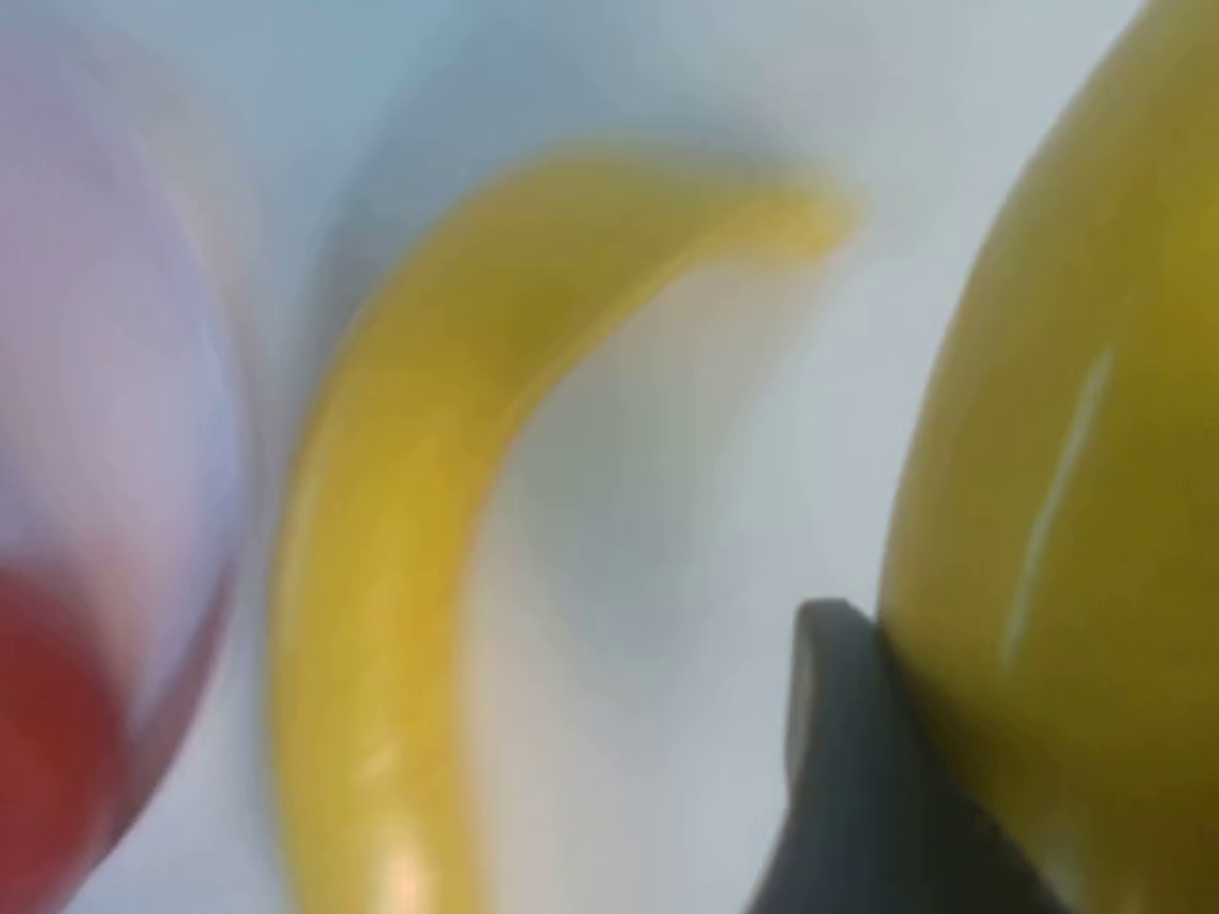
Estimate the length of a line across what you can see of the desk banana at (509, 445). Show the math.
Real span ≈ 14.3 cm
Opposite edges: (289, 861), (659, 163)
Apparent span = √((659 - 289)² + (861 - 163)²) = 790 px
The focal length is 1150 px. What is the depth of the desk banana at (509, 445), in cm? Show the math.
Distance from the camera = focal length · real span / apparent span = 1150 · 14.3 / 790 = 20.8 cm
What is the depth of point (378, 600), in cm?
19.8
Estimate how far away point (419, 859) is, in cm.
20.8
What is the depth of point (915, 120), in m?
0.210
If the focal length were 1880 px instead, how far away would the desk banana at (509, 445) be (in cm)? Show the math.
Distance from the camera = focal length · real span / apparent span = 1880 · 14.3 / 790 = 34.0 cm
